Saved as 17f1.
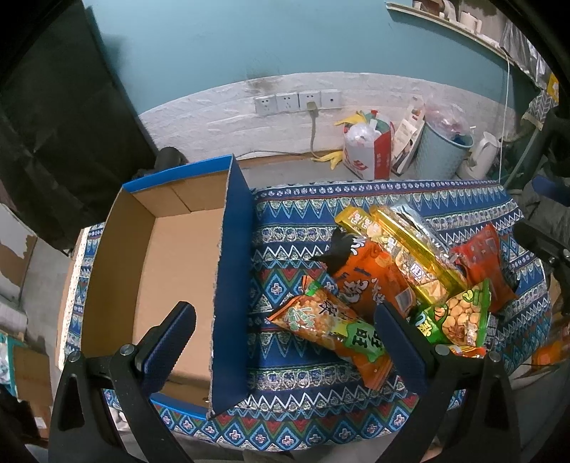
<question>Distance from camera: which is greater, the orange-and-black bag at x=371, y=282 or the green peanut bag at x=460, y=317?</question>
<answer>orange-and-black bag</answer>
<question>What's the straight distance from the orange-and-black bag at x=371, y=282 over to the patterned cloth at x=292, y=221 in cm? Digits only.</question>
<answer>15</answer>
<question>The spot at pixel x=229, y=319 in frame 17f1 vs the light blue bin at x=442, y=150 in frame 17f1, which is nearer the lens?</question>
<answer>spot at pixel x=229, y=319 in frame 17f1</answer>
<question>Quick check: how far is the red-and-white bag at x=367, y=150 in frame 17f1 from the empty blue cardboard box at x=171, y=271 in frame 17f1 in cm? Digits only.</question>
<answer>68</answer>
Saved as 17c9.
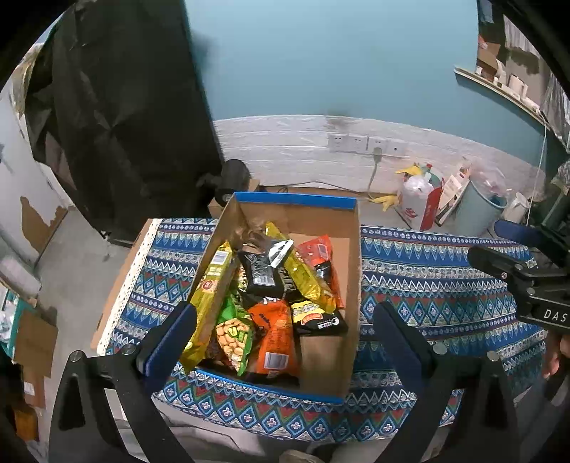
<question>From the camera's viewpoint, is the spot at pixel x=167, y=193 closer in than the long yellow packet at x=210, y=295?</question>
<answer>nope</answer>
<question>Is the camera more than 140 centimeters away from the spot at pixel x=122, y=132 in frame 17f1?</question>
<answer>nope</answer>
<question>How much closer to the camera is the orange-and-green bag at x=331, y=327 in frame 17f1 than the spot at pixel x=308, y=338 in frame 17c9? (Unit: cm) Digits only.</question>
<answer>10</answer>
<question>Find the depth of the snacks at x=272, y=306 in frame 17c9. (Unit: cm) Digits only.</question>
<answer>29</answer>
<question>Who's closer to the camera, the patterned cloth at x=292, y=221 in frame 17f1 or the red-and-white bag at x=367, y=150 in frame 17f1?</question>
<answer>patterned cloth</answer>
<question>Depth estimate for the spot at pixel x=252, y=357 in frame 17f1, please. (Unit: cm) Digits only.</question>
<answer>25</answer>
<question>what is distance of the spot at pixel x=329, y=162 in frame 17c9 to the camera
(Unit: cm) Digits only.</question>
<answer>93</answer>
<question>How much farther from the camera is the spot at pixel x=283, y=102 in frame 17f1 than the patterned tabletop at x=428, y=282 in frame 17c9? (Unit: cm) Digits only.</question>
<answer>36</answer>
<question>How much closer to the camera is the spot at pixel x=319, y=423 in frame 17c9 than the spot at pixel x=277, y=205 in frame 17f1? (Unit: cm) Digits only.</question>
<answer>12</answer>
